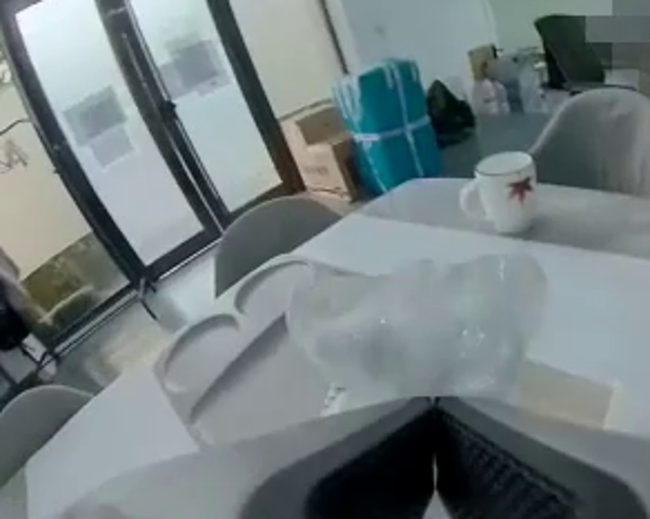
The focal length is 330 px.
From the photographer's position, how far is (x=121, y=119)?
2.299 meters

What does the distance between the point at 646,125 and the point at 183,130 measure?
2814mm

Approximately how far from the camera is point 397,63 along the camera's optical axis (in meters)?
1.921

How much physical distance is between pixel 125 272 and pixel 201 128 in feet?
4.048

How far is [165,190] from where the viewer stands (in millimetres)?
2609

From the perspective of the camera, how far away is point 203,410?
0.262 m

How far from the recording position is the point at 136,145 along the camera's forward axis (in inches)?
94.97

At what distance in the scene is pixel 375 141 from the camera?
2.088m

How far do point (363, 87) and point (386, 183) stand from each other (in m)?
0.673

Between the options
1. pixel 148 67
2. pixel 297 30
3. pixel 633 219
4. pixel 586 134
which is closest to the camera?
pixel 633 219

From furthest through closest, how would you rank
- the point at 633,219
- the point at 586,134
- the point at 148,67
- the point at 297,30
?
1. the point at 297,30
2. the point at 148,67
3. the point at 586,134
4. the point at 633,219

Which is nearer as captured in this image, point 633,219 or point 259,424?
point 259,424

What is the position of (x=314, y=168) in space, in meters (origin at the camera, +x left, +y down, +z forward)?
(0.096, -0.714, 2.644)

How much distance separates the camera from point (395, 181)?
86.70 inches

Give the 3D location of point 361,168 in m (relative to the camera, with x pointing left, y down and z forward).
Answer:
(-0.250, -0.662, 2.392)

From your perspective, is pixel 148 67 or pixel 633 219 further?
pixel 148 67

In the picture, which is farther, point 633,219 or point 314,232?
point 314,232

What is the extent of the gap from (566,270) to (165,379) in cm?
41.9

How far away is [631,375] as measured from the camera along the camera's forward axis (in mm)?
186

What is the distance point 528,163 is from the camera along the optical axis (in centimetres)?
33.3

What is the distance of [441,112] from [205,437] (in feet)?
9.616

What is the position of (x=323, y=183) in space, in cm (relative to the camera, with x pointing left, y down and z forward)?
(2.2, -59.8, 267.8)

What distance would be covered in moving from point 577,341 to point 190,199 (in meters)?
2.852
